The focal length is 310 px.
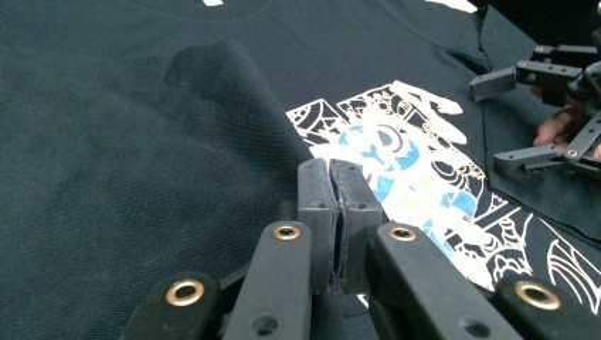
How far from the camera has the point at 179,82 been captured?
19.9 centimetres

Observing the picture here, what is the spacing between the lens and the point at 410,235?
0.242ft

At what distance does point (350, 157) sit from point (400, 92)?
0.103 meters

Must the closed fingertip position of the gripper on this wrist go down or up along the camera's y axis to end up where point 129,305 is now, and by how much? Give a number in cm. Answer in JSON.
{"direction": "down", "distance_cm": 4.9}

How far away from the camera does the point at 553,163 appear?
22.8 centimetres

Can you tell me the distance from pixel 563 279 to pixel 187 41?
12.49 inches

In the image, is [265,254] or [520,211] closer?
[265,254]

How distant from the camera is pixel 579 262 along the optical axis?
22.5 centimetres

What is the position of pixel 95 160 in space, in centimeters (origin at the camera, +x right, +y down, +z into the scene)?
(-10.6, -0.5, 15.8)

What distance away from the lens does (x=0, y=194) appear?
0.450ft

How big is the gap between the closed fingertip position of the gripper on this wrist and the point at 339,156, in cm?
10.1

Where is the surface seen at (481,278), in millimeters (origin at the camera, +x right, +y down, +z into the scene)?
(113, 67, 190)

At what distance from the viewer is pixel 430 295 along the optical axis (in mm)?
55

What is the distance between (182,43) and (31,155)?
124mm

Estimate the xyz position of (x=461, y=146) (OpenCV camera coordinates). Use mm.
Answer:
(137, -20, 260)

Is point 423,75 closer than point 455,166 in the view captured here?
No

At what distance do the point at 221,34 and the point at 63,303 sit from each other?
207 mm

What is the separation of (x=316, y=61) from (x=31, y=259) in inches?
8.95

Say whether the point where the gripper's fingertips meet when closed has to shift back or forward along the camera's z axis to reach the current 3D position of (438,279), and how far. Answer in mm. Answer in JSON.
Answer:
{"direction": "back", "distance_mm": 55}

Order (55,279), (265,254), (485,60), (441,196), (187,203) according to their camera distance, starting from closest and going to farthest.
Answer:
(265,254), (55,279), (187,203), (441,196), (485,60)

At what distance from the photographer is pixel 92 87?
0.600ft

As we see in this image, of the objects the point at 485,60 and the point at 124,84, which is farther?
the point at 485,60

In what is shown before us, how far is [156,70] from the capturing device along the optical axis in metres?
0.203

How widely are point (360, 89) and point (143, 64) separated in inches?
6.51

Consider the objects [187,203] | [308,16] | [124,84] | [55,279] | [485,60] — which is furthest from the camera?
[485,60]

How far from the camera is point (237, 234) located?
0.496ft

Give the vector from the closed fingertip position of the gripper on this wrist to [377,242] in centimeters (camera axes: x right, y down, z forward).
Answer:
(0.9, 1.0, -4.0)
